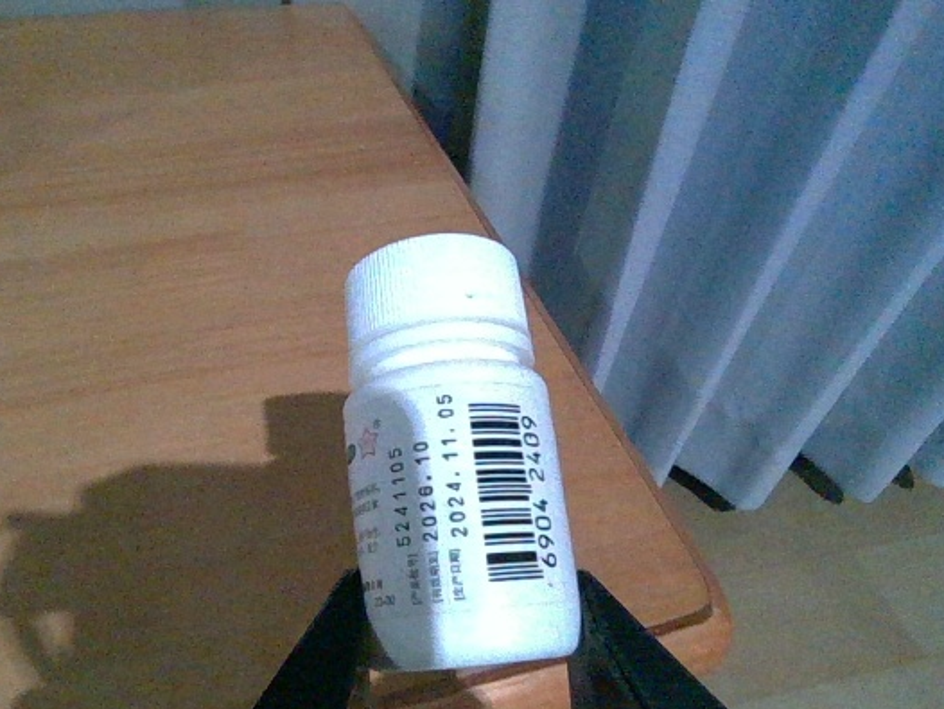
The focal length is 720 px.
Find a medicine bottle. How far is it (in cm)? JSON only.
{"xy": [451, 487], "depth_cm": 8.6}
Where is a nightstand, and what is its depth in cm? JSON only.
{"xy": [103, 359], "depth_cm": 21.2}
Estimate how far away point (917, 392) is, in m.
0.647
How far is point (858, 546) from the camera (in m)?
0.819
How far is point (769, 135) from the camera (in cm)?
45.8
